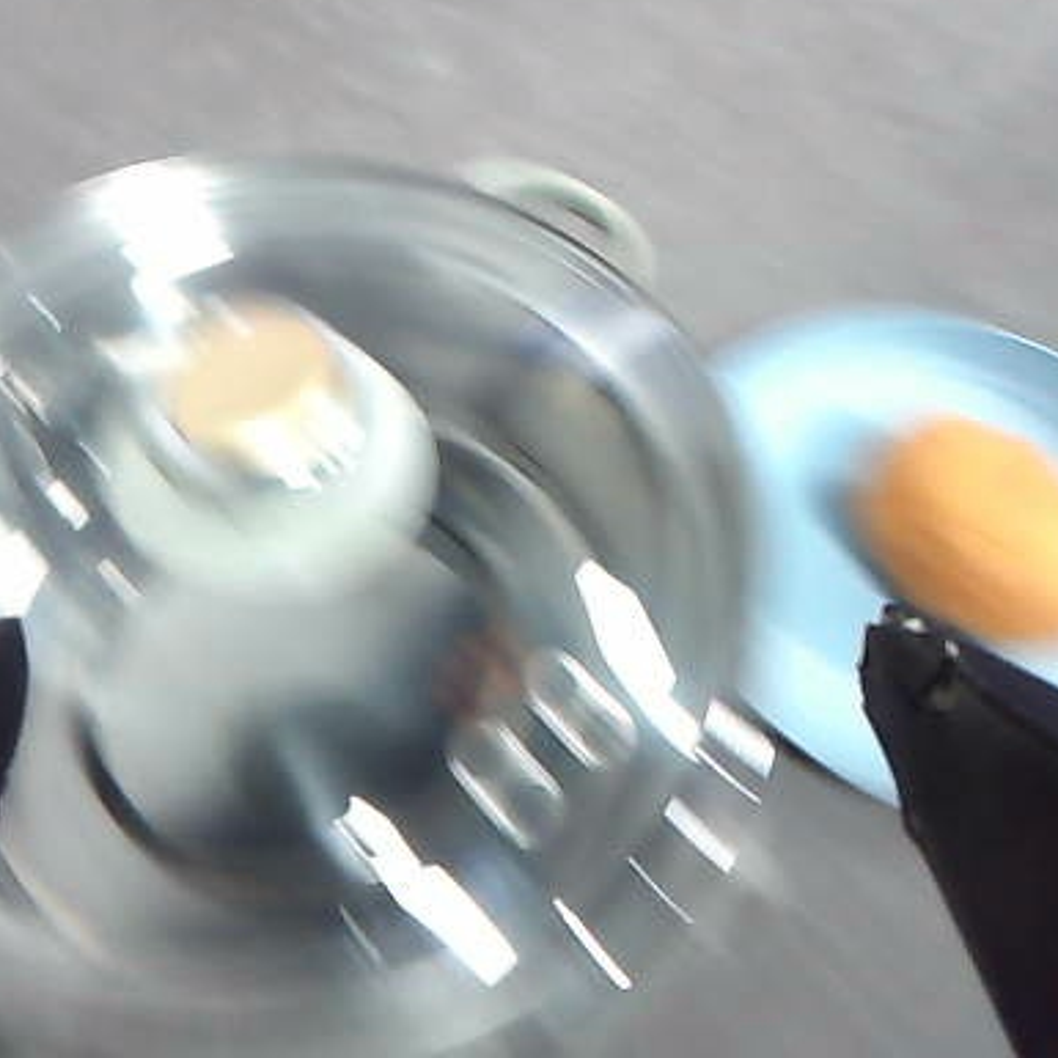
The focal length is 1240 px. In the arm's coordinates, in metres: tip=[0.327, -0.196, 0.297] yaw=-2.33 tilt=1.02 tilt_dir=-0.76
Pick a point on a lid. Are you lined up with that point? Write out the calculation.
Lid: at (336, 479)
Going straight down, the gripper lands at: (458, 994)
Error right in the picture ≈ -0.026 m
Error up in the picture ≈ 0.095 m
Picture right, in the arm's axes = (cos(yaw), sin(yaw)) = (cos(-2.33), sin(-2.33)) = (-0.688, -0.725)
Picture up, in the arm's axes = (-sin(yaw), cos(yaw)) = (0.725, -0.688)
Move = error right × picture right + error up × picture up = -0.026 × (-0.688, -0.725) + 0.095 × (0.725, -0.688) = (0.087, -0.047) m
Goal = tip + move = (0.327, -0.196) + (0.087, -0.047) = (0.414, -0.243) m
Length of the move = √(0.087² + (-0.047)²) = 0.099 m
Lined up (within 0.02 m)? 0.099 ≥ 0.02, so no
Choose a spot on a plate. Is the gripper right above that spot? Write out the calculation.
Plate: at (825, 386)
Going straight down, the gripper lands at: (458, 994)
Error right in the picture ≈ 0.147 m
Error up in the picture ≈ 0.247 m
Picture right, in the arm's axes = (cos(yaw), sin(yaw)) = (cos(-2.33), sin(-2.33)) = (-0.688, -0.725)
Picture up, in the arm's axes = (-sin(yaw), cos(yaw)) = (0.725, -0.688)
Move = error right × picture right + error up × picture up = 0.147 × (-0.688, -0.725) + 0.247 × (0.725, -0.688) = (0.078, -0.277) m
Goal = tip + move = (0.327, -0.196) + (0.078, -0.277) = (0.405, -0.473) m
Length of the move = √(0.078² + (-0.277)²) = 0.288 m
Lined up (within 0.02 m)? 0.288 ≥ 0.02, so no
